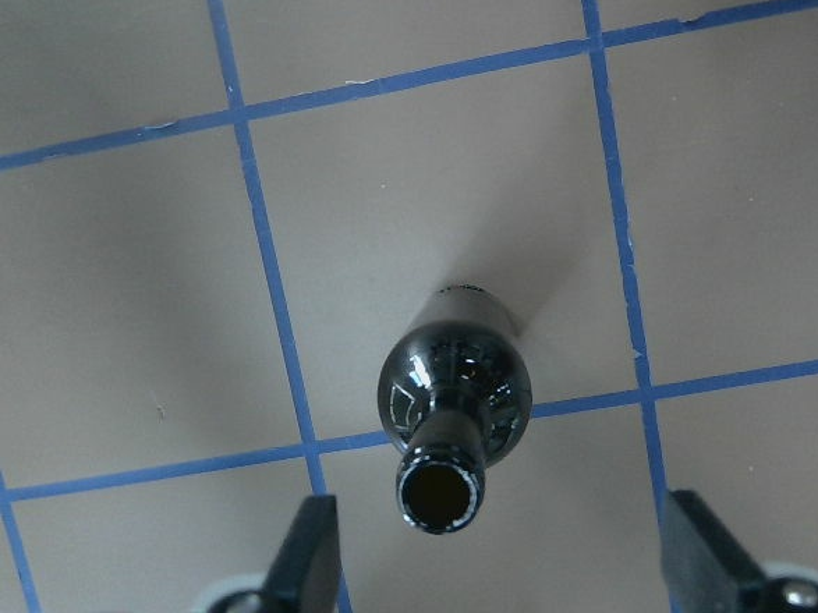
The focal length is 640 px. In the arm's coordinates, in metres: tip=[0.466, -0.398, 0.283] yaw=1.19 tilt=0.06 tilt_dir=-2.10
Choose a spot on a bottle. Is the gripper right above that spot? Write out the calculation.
Bottle: pixel (453, 386)
Where the gripper would land: (494, 390)
Error right in the picture: about -0.017 m
Error up in the picture: about 0.003 m
Picture right, in the arm's axes = (cos(yaw), sin(yaw)) = (cos(1.19), sin(1.19)) = (0.372, 0.928)
Picture up, in the arm's axes = (-sin(yaw), cos(yaw)) = (-0.928, 0.372)
Move = error right * picture right + error up * picture up = -0.017 * (0.372, 0.928) + 0.003 * (-0.928, 0.372) = (-0.009, -0.015) m
Goal = tip + move = (0.466, -0.398) + (-0.009, -0.015) = (0.457, -0.413) m
Distance to move = sqrt((-0.009)^2 + (-0.015)^2) = 0.017 m
Lined up (within 0.02 m)? 0.017 < 0.02, so yes
